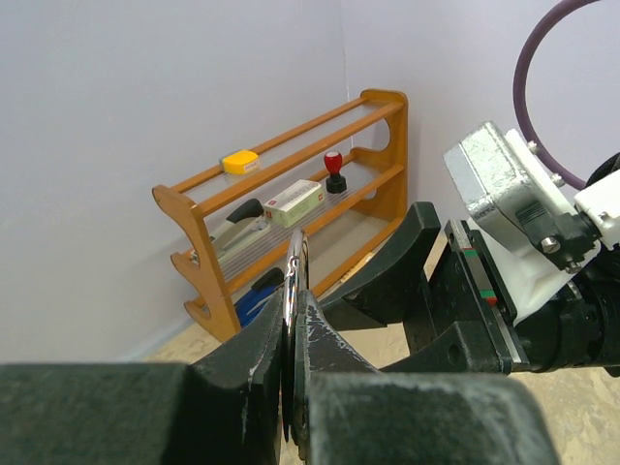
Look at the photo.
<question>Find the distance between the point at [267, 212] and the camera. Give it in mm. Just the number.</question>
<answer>676</answer>
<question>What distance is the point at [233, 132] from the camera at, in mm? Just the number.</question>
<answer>705</answer>
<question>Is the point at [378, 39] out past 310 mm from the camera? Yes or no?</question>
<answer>yes</answer>
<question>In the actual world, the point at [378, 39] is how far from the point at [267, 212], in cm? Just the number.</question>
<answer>43.4</answer>
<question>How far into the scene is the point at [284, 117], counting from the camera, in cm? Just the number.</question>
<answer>78.4</answer>
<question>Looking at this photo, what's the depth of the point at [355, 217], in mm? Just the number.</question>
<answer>949</answer>
